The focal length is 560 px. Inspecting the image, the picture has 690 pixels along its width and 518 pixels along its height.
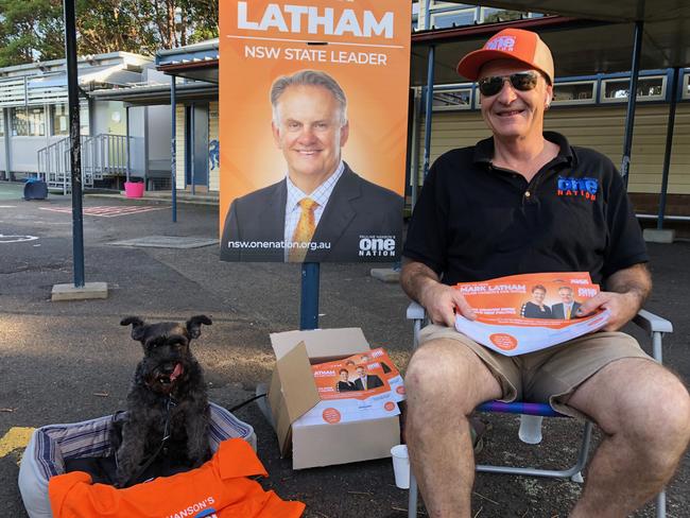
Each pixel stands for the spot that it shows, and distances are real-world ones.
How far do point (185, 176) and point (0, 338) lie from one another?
1391 centimetres

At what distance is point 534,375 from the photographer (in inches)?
82.1

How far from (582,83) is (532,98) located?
9.98 meters

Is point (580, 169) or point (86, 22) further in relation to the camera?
point (86, 22)

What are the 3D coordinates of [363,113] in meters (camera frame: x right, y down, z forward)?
(0.10, -0.77, 2.94)

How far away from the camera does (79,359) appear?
12.5 ft

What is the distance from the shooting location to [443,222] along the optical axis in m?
2.39

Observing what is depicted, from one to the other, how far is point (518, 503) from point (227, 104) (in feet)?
7.47

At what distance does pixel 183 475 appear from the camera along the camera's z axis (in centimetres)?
214

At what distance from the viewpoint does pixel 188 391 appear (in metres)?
2.42

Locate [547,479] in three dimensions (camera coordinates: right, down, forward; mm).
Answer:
(908, 990, 2516)

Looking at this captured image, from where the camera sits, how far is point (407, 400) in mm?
1787

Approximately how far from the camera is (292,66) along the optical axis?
2.84 metres

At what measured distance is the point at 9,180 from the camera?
75.7 feet

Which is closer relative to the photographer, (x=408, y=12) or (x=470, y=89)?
(x=408, y=12)

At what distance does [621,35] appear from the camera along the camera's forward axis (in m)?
7.12

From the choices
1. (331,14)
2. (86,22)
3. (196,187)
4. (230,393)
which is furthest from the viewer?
(86,22)

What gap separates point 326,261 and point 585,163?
1370mm

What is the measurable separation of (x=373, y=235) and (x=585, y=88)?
976 centimetres

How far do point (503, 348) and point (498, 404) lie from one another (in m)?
0.20

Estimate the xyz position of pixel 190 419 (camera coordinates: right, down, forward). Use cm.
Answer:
(-66, 69, 240)

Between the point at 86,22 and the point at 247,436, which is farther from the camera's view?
the point at 86,22

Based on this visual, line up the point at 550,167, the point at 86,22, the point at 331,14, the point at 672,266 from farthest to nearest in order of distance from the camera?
the point at 86,22, the point at 672,266, the point at 331,14, the point at 550,167
